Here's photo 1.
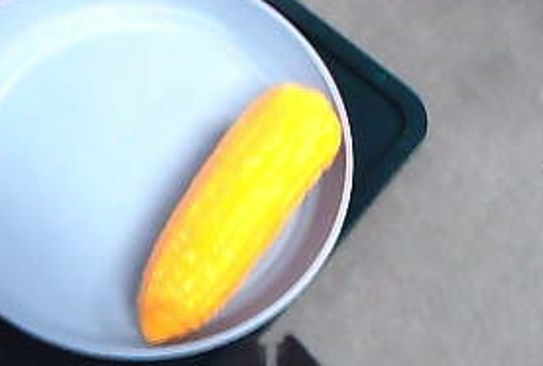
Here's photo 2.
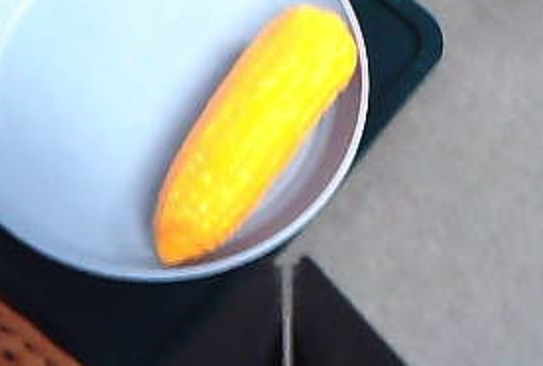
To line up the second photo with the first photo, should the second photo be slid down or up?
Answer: down
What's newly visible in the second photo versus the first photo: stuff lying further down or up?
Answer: down
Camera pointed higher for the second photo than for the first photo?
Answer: no
